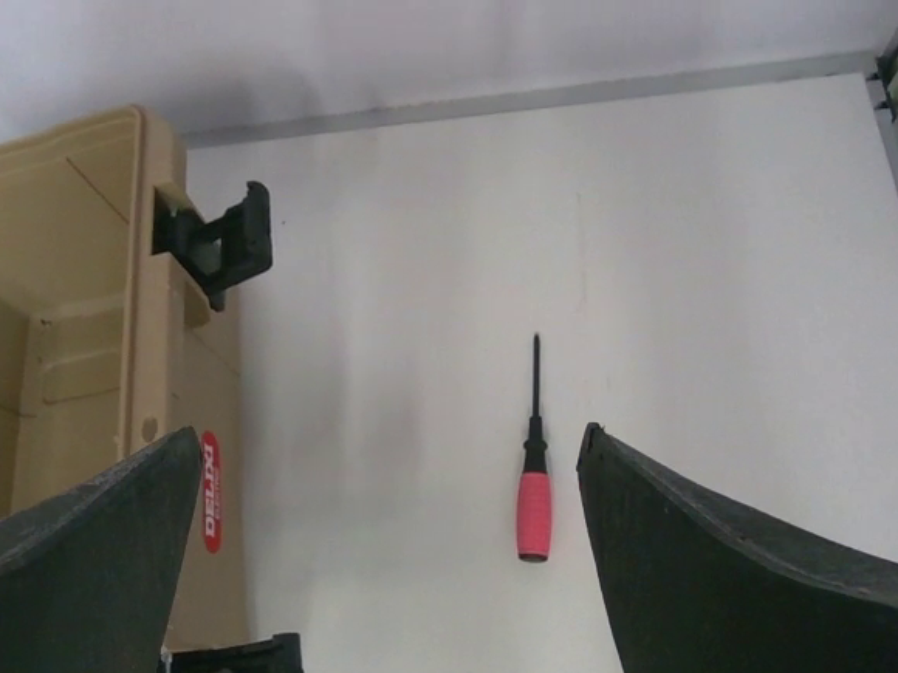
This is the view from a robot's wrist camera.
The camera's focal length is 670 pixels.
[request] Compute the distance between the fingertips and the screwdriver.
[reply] 11.8in.
